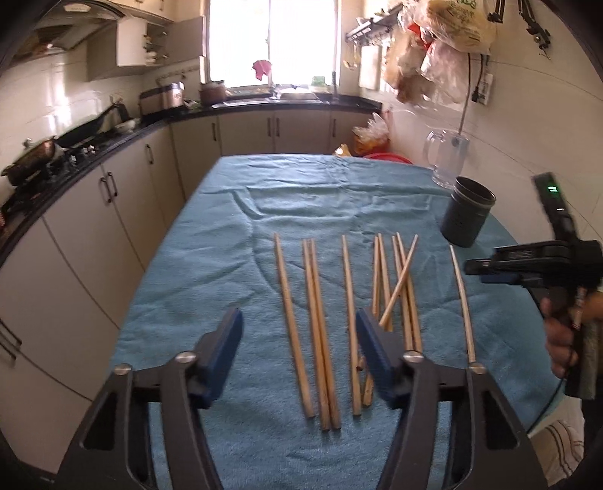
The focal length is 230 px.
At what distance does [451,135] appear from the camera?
1.472 ft

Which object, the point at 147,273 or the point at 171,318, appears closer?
the point at 171,318

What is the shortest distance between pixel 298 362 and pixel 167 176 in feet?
5.13

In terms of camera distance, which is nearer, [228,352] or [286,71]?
[228,352]

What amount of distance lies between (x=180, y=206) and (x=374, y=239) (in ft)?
5.38

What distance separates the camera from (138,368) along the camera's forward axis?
0.17 metres

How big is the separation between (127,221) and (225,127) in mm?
862

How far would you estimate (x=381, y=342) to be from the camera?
0.08m

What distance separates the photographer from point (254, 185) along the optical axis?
17.91 inches

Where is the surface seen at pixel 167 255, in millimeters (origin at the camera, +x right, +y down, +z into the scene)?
(-185, 6, 287)

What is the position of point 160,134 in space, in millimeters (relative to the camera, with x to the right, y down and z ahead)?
(-885, -742, 1140)

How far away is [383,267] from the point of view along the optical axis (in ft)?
0.94

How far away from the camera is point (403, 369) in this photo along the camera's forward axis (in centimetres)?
6.9

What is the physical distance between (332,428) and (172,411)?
15.1 cm

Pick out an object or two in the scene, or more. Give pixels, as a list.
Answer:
- window (271, 38)

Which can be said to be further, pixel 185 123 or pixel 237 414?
pixel 185 123

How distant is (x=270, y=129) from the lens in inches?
53.57

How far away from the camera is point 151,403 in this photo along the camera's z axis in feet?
0.47
